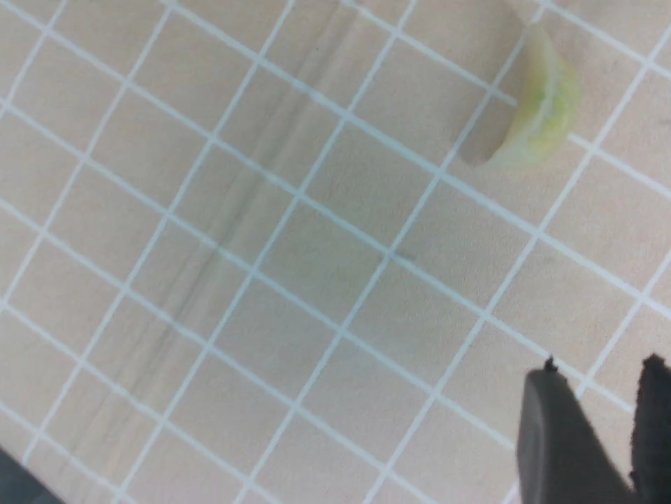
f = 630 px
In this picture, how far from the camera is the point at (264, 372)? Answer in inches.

Around 11.4 in.

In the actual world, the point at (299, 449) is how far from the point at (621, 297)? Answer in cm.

They're about 15.4 cm apart.

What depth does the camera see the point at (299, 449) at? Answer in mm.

286 mm.

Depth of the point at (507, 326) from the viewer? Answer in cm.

The point at (507, 326) sits about 27.0 cm away.

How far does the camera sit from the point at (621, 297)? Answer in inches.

Looks like 10.3 in.

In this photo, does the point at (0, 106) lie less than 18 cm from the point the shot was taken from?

No.

